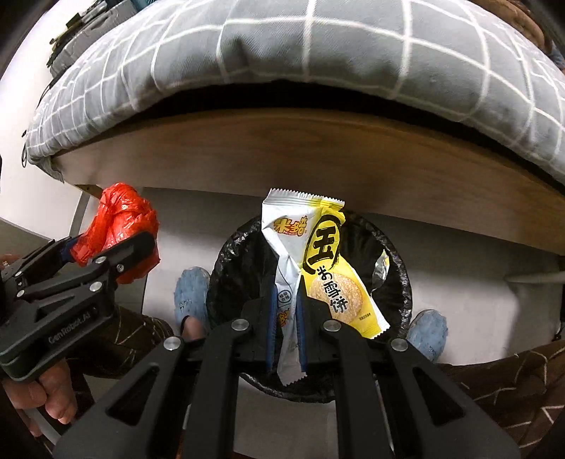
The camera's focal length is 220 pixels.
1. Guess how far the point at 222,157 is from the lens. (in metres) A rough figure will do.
About 0.23 metres
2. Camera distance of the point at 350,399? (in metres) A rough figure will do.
About 0.04 metres
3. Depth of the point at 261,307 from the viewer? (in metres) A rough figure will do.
About 0.09 metres
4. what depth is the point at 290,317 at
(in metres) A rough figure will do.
About 0.11 metres
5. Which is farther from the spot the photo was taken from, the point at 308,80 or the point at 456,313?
The point at 456,313
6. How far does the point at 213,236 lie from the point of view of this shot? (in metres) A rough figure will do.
About 0.59 metres
